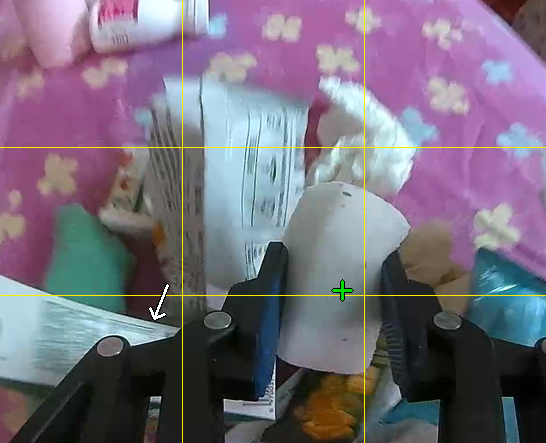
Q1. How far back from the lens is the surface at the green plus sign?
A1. Approximately 10.5cm.

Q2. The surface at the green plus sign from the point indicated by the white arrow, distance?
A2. Approximately 12.1cm.

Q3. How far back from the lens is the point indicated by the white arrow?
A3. Approximately 18.4cm.

